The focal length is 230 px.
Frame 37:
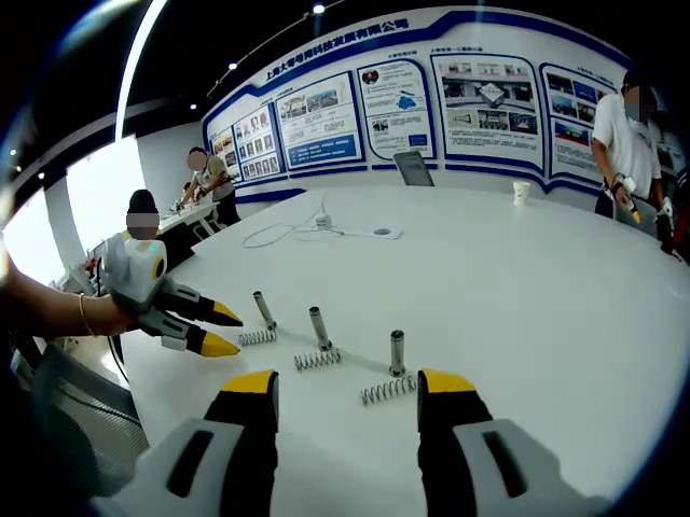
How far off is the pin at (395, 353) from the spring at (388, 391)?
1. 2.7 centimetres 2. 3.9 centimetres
2
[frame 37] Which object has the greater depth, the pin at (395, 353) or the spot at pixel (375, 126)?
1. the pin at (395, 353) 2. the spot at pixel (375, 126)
2
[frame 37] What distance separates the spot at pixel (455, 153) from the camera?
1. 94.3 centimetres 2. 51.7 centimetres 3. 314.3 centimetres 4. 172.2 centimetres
4
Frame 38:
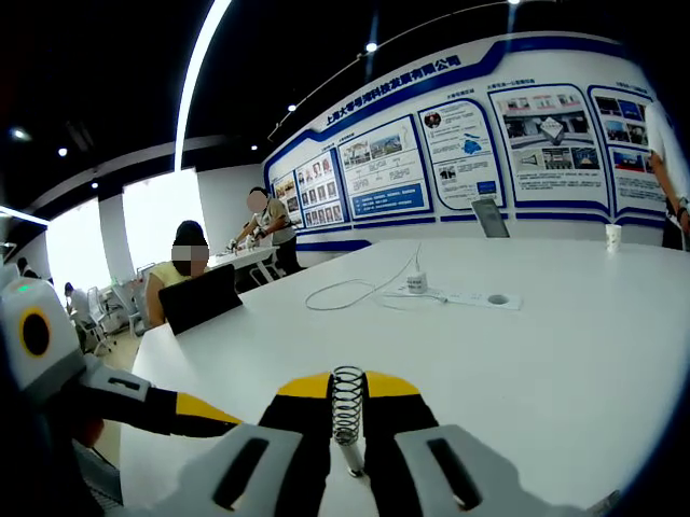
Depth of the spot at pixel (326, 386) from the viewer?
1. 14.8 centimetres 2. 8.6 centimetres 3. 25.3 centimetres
2
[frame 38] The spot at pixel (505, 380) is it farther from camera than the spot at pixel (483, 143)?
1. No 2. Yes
1
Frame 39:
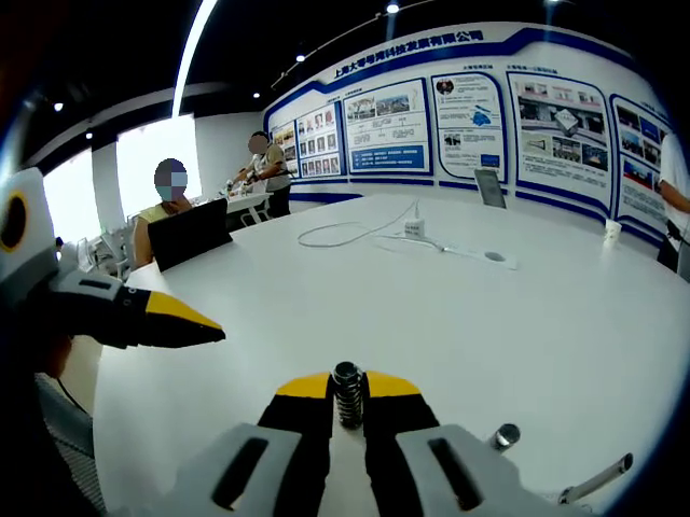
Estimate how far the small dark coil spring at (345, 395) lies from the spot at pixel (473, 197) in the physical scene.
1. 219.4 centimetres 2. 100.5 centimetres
1
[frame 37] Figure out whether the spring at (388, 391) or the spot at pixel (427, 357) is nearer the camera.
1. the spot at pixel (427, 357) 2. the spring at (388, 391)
2
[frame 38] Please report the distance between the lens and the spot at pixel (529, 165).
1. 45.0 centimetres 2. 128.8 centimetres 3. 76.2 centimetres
2
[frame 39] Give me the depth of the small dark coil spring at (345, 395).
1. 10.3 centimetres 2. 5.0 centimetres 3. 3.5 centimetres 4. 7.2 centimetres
1
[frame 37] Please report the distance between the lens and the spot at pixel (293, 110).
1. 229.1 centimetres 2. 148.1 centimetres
1
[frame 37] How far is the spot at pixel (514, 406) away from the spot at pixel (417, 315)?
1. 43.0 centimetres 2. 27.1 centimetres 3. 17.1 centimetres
3
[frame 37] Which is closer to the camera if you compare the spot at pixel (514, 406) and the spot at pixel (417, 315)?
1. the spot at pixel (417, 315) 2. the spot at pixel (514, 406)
2
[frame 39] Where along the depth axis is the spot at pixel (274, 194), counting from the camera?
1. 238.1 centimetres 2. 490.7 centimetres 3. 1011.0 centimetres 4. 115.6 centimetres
1
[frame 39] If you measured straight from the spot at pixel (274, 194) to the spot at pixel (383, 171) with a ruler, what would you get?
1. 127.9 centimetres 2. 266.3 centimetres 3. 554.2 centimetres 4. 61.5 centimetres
1
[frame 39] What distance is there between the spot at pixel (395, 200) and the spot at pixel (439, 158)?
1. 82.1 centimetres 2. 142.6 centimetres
2
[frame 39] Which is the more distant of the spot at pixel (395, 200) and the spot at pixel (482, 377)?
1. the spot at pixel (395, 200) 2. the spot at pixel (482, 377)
1
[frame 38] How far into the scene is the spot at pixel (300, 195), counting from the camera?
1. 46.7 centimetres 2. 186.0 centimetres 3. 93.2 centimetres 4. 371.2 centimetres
4
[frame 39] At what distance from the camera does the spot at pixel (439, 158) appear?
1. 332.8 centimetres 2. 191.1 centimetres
2
